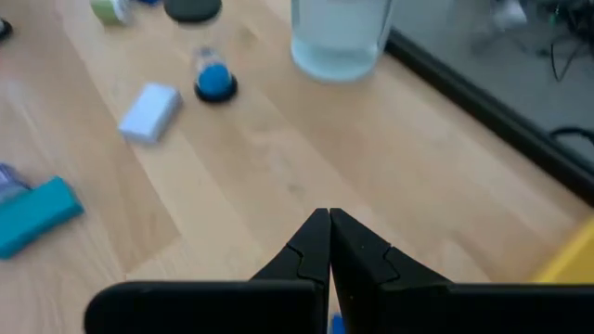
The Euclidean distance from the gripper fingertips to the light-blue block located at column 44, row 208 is 9.8 in.
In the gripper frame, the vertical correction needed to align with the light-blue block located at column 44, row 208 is 2.2 in down.
